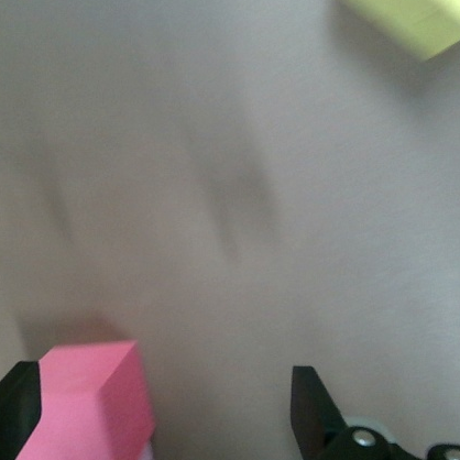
If you tore the picture into two strips with a vertical tear separating the pink block at (88, 440) from the yellow block at (428, 1), which strip would the yellow block at (428, 1) be on, the left or right strip? -> right
If I want a cropped picture showing the pink block at (88, 440) without the yellow block at (428, 1), should I cut from the right or left side? -> right
